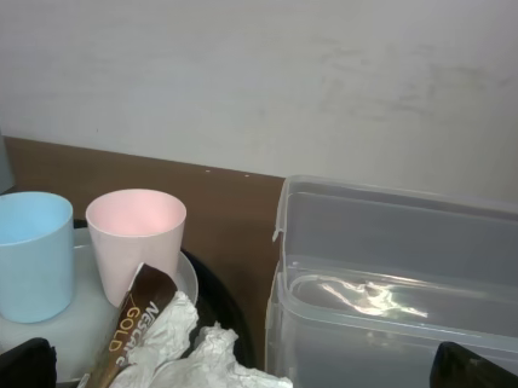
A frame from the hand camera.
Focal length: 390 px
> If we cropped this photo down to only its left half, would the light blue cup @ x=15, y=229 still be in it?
yes
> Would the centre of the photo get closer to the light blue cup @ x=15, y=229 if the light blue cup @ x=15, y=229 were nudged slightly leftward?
no
